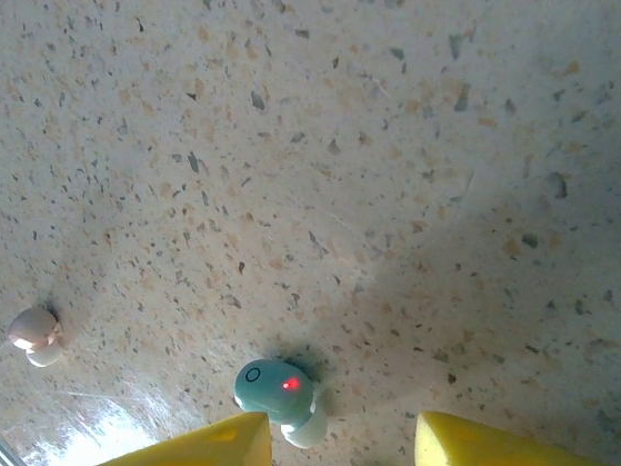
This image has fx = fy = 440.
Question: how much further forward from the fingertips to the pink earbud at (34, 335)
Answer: 0.075m

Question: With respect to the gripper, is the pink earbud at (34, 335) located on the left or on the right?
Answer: left

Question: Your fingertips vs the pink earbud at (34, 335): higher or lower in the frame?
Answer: lower

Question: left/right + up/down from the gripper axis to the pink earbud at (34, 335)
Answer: left by 0.123m and down by 0.028m

